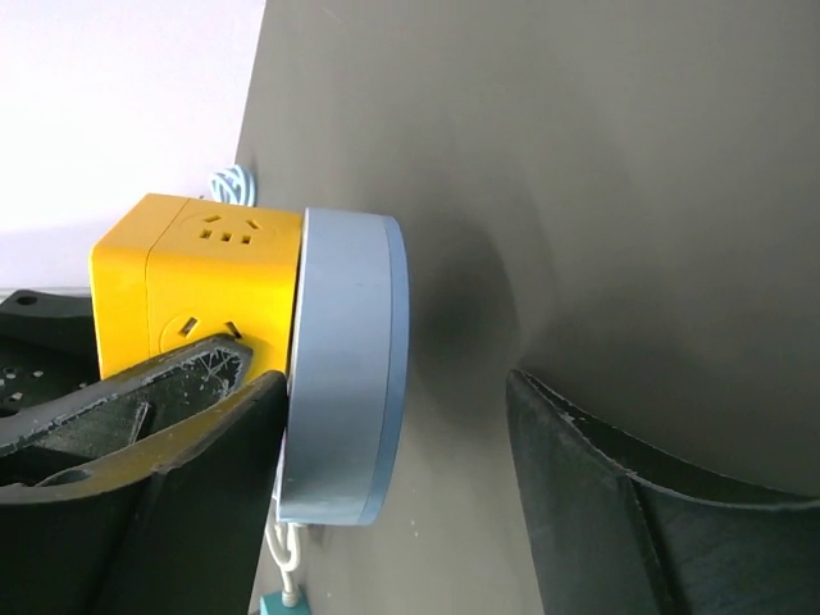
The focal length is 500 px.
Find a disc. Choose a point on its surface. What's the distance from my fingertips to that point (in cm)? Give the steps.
Where the fingertips would meet: at (397, 380), depth ≈ 14.9 cm
Disc: at (351, 314), depth ≈ 12.3 cm
Ahead = object depth - fingertip depth = 12.3 - 14.9 = -2.6 cm
Right of the fingertips ≈ -1.1 cm
Down from the fingertips ≈ -1.9 cm
Total distance = √(ahead² + right² + down²) = √((-2.6)² + (-1.1)² + (-1.9)²) = 3.4 cm
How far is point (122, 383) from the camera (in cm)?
15.5
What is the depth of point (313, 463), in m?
0.125
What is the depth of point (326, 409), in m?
0.121
